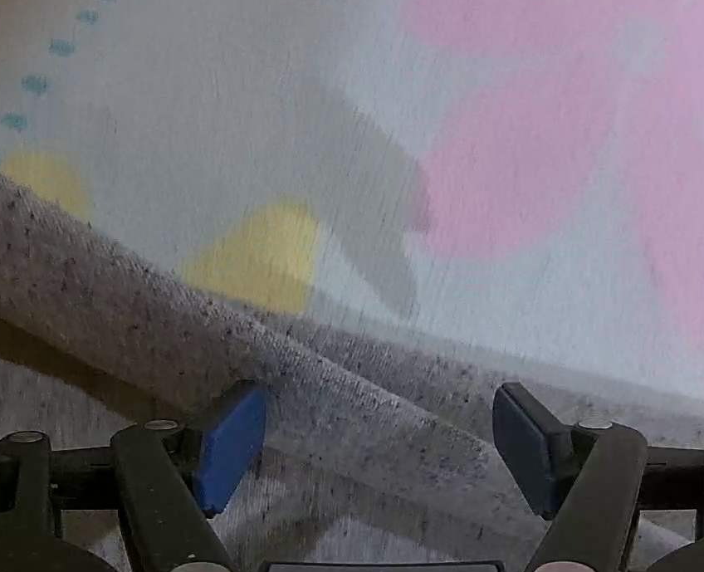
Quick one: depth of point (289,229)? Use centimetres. Depth: 20.8 cm.
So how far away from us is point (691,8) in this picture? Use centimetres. Somewhere near 29.0 cm.
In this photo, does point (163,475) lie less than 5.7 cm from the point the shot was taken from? nope
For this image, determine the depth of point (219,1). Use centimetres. I'd estimate 22.9 cm.
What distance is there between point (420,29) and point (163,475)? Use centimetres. Around 21.5 cm.
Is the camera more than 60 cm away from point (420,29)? nope
